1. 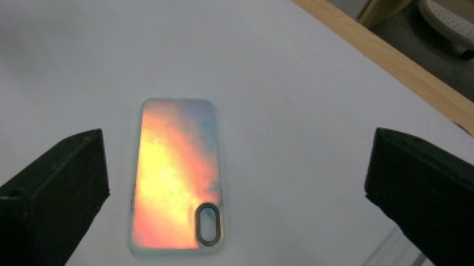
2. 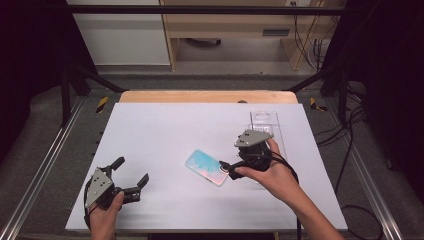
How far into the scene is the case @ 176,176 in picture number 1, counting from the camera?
24.3 cm from the camera.
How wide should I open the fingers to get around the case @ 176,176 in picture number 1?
7.1 cm wide.
